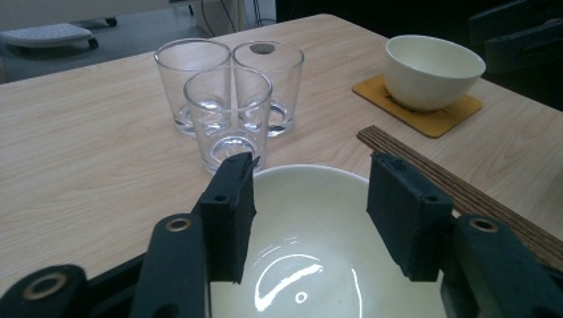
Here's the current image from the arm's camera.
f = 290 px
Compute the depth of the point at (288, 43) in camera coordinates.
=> Approx. 0.520 meters.
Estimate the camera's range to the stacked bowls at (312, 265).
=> Approx. 0.184 meters.
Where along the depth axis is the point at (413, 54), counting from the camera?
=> Approx. 0.410 meters.
